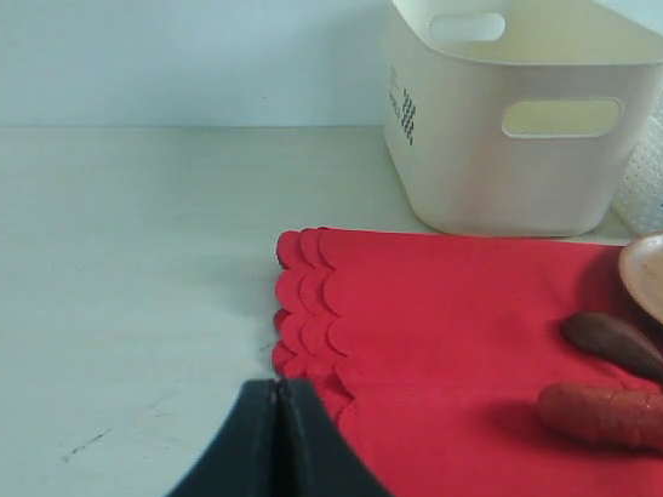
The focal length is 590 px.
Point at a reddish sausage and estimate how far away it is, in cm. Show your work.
Location: (627, 418)
Edge pixels: (599, 443), (607, 388)
Size in the image = √((607 − 599)² + (443 − 388)²) = 56 px
Real size ≈ 2.8 cm
Depth = focal length × real size ÷ size in the image = 590 × 2.8 ÷ 56 = 29.5 cm
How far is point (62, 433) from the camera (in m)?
0.327
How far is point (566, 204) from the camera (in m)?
0.456
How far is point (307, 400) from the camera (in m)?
0.105
